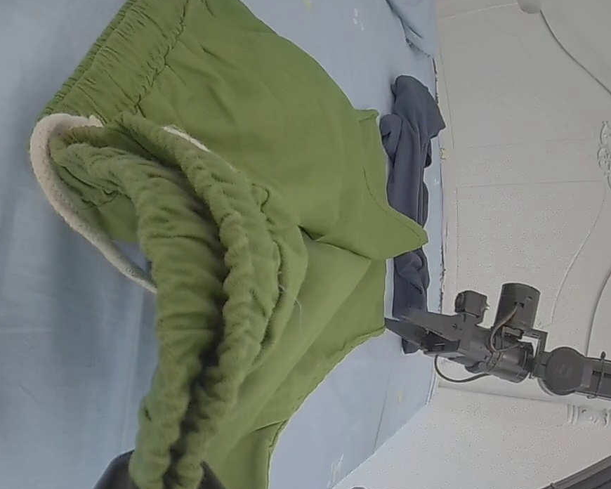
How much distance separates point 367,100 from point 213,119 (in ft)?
1.347

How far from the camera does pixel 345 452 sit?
456 millimetres

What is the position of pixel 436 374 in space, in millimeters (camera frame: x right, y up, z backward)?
(412, -377, -1106)

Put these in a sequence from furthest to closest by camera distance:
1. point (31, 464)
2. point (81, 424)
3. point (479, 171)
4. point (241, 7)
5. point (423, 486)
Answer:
1. point (479, 171)
2. point (423, 486)
3. point (241, 7)
4. point (81, 424)
5. point (31, 464)

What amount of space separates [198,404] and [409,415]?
2.925ft

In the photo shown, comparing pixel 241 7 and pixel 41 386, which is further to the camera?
pixel 241 7

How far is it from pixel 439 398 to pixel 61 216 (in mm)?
1181

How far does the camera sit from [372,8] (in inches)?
25.83

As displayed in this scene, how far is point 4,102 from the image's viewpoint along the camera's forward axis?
0.108m

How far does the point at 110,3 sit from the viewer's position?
0.156 metres

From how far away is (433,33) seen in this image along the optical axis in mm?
982

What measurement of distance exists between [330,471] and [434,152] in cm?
91.4

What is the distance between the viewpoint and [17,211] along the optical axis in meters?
0.114

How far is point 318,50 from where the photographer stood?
39.4cm

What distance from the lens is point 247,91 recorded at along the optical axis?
19.9 cm

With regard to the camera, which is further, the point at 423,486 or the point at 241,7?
the point at 423,486

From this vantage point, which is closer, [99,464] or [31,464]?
[31,464]

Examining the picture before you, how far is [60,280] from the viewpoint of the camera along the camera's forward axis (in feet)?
0.428

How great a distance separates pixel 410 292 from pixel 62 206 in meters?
0.571

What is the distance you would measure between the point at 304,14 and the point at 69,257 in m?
0.367

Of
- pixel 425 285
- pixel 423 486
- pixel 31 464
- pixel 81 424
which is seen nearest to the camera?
pixel 31 464

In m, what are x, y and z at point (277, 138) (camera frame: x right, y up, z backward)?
(-0.015, 0.063, -0.219)

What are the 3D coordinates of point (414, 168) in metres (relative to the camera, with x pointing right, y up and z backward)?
(0.185, 0.125, -0.631)
